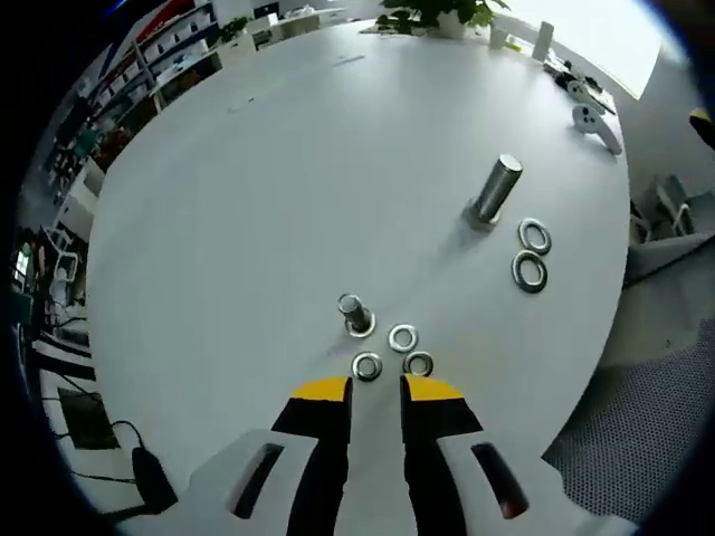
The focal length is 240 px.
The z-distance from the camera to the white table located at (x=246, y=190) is 0.207 meters.
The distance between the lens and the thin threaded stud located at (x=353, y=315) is 0.107 meters.
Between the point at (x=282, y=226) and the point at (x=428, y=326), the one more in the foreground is the point at (x=428, y=326).
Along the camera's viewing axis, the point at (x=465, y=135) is 0.224 meters out.
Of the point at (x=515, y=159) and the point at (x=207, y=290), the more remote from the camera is the point at (x=207, y=290).
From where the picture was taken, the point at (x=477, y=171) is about 0.201 meters away.
